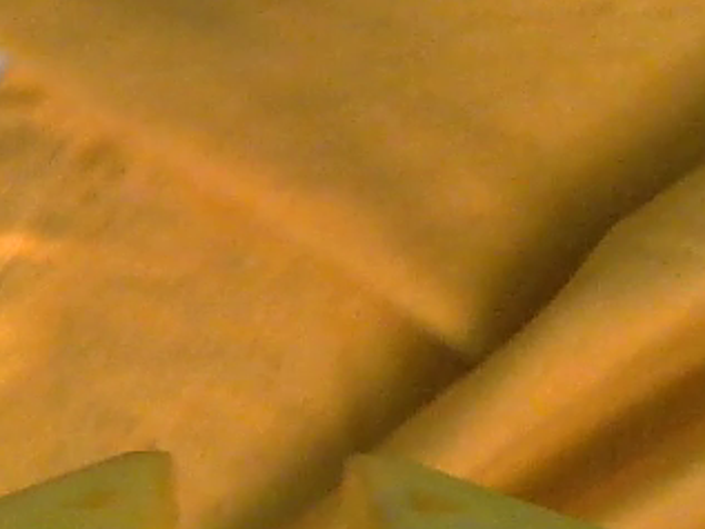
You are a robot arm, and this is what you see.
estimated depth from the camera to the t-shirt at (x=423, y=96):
162 millimetres
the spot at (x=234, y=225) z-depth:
164 millimetres
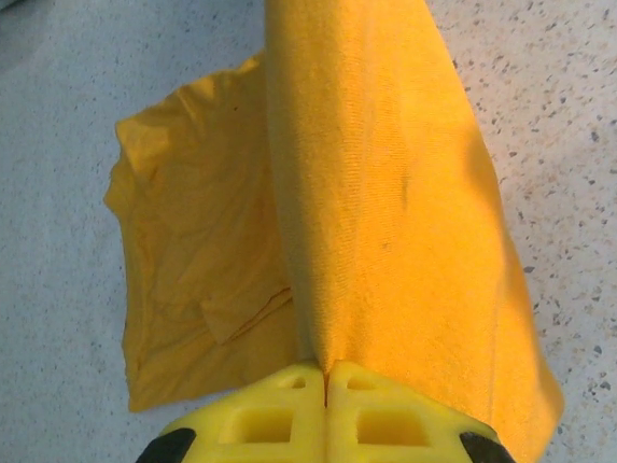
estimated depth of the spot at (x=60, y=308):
428 millimetres
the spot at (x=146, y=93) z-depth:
384 millimetres
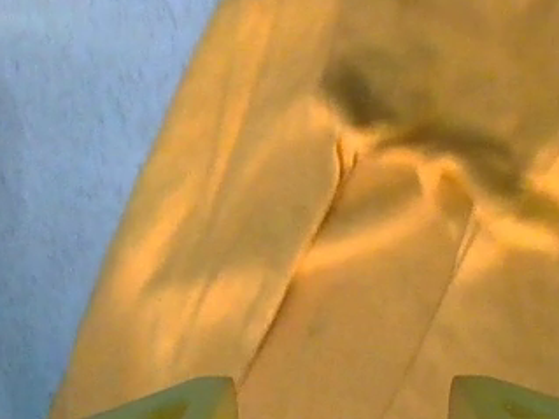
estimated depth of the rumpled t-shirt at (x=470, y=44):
224 millimetres
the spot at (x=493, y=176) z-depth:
221 millimetres
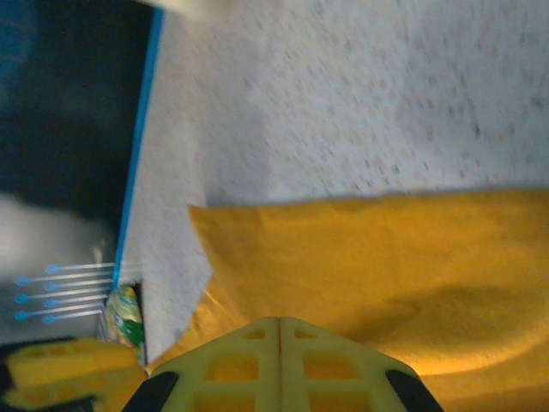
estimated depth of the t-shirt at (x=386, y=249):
154 millimetres
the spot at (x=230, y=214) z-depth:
254 millimetres
